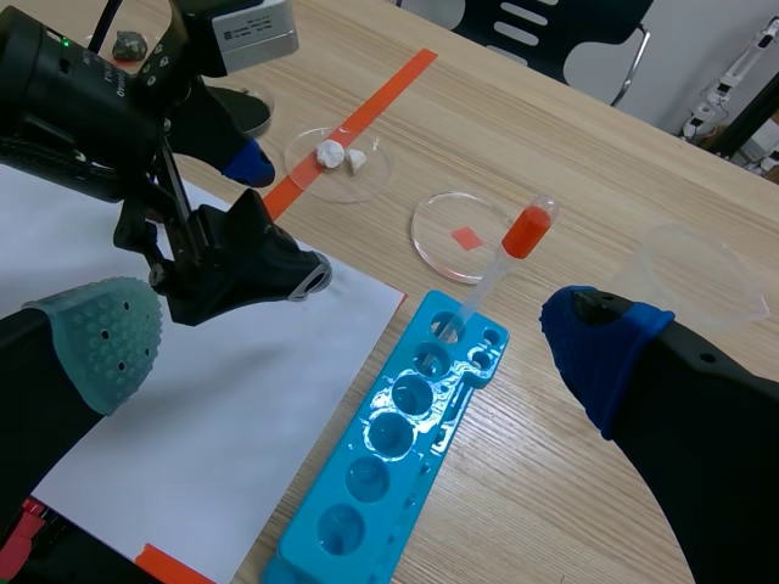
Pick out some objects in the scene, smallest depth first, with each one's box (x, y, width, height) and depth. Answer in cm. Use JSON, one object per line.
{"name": "plastic pipette", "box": [437, 196, 122, 146], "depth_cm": 18.8}
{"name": "blue test tube rack", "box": [260, 291, 249, 293], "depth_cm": 20.1}
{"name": "white paper sheet", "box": [0, 165, 402, 418], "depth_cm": 25.8}
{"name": "clear plastic cup", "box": [606, 224, 163, 111], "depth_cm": 39.4}
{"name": "clear petri dish", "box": [410, 192, 102, 93], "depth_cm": 39.4}
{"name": "red square piece", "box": [452, 226, 30, 25], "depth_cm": 39.5}
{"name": "white rock", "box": [316, 140, 30, 29], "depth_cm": 39.7}
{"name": "clear petri dish", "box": [284, 128, 108, 75], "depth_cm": 39.9}
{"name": "white rock", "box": [347, 150, 19, 25], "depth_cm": 40.2}
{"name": "gray rock", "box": [112, 30, 36, 32], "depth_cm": 41.5}
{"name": "clear petri dish", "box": [209, 79, 66, 60], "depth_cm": 42.0}
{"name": "clear petri dish", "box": [66, 0, 106, 74], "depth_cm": 45.1}
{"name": "black chair", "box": [453, 0, 199, 106], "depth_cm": 109.8}

